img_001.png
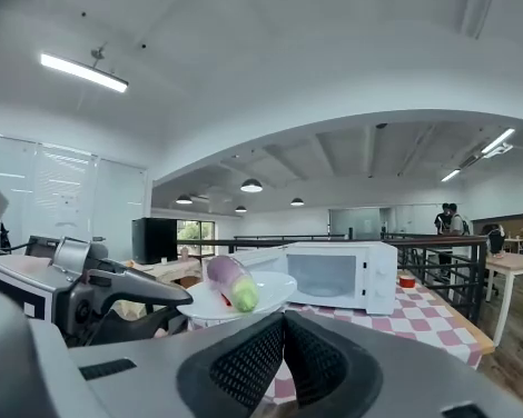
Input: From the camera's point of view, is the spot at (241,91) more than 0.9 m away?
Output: yep
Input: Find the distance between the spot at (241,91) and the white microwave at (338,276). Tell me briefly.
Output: Looks like 2.62 m.
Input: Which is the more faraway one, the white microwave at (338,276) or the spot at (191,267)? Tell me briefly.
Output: The spot at (191,267) is deeper.
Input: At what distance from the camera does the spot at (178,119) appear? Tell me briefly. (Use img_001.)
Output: I'd say 3.04 m.
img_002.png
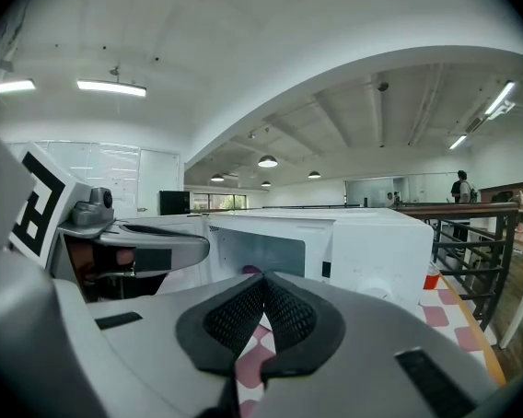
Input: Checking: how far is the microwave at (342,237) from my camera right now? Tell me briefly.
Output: The microwave at (342,237) sits about 0.13 m away.
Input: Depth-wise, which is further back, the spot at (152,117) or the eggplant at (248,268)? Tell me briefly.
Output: Looks like the spot at (152,117).
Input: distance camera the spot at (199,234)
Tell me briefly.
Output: I'd estimate 0.36 m.
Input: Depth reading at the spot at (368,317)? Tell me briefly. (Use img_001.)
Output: Close to 0.44 m.
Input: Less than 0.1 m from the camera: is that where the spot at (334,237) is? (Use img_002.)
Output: nope
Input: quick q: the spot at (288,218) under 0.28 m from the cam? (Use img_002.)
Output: yep
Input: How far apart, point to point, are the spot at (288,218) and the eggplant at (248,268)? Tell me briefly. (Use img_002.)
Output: roughly 0.24 m
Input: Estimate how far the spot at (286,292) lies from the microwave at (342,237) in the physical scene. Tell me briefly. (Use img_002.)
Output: Straight line: 0.09 m.
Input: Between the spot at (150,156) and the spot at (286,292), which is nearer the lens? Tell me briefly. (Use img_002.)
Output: That's the spot at (286,292).
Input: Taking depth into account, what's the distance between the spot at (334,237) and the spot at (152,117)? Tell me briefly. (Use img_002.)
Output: The distance is about 4.08 m.
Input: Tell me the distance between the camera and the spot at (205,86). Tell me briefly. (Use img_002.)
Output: Close to 2.13 m.
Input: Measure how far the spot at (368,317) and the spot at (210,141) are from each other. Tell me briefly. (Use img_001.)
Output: It comes to 2.64 m.
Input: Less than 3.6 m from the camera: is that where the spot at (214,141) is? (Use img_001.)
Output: yep
